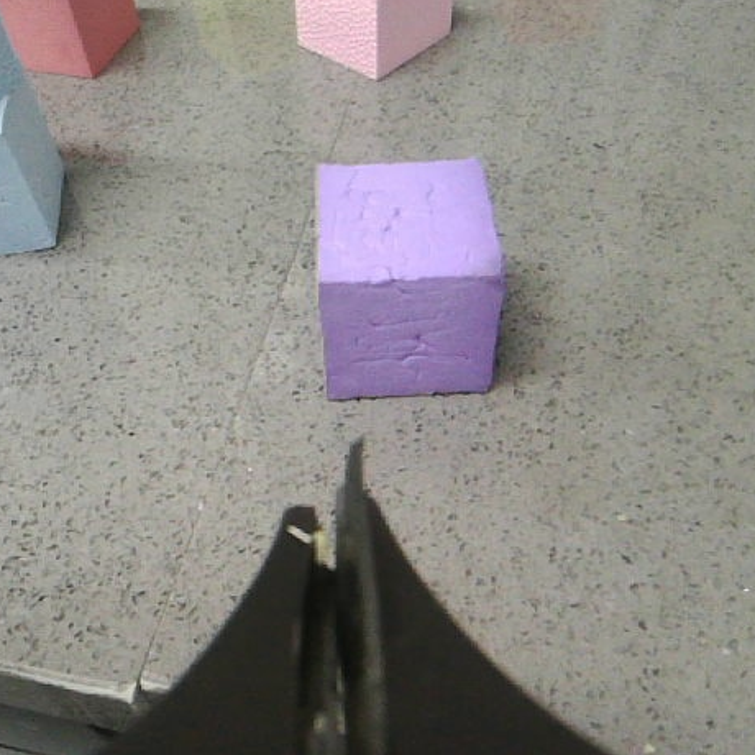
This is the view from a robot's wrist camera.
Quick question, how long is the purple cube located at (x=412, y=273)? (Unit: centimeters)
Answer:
I'd guess 8.0 centimeters.
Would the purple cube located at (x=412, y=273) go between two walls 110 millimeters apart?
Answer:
Yes
